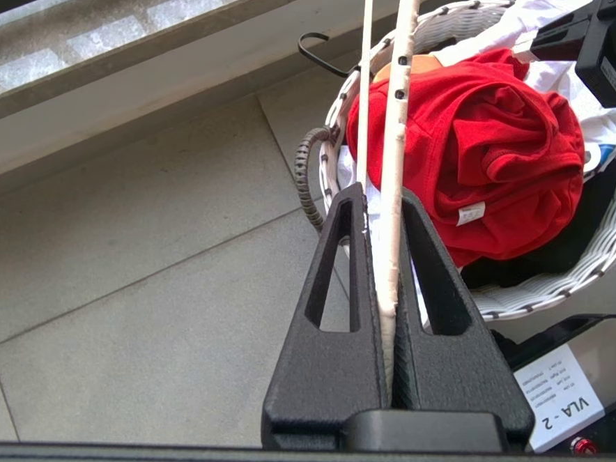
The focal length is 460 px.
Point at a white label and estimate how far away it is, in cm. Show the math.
Pixel: (557, 389)
Edges: (531, 363), (571, 434)
Span in pixels = √((571 − 531)² + (434 − 363)²) = 81 px
True span ≈ 9.6 cm
Depth = focal length × true span ÷ span in pixels = 460 × 9.6 ÷ 81 = 54.5 cm
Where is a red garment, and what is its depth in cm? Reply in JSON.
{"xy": [495, 136], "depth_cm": 44.9}
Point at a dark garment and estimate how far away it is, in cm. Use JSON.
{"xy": [554, 257], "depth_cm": 53.6}
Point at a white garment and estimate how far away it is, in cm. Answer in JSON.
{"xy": [548, 1], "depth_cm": 53.3}
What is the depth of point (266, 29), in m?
0.70
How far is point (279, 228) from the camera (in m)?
0.85
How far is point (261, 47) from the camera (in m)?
0.74
